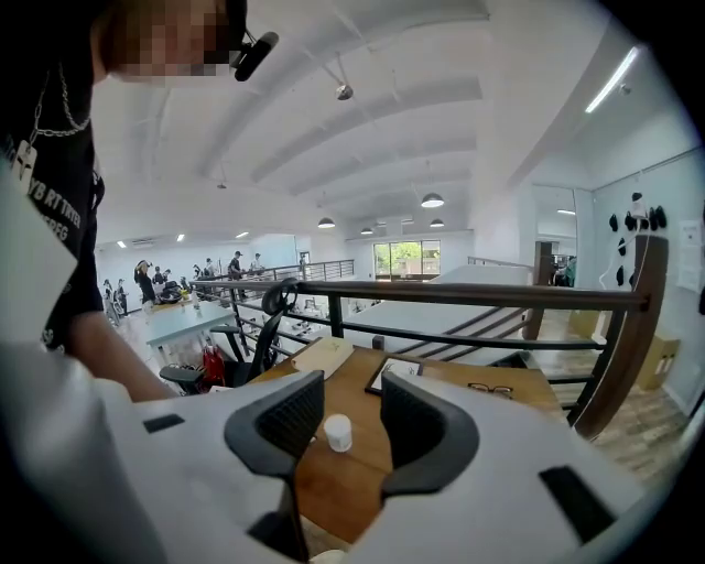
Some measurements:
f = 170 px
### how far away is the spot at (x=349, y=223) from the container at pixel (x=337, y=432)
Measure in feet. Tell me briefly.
About 21.6 ft, straight-line.

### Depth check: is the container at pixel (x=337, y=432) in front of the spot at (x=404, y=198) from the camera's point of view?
Yes.

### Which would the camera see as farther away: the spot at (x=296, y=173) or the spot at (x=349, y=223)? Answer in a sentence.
That's the spot at (x=349, y=223).

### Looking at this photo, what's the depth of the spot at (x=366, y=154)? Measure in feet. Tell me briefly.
Maybe 11.0 ft.

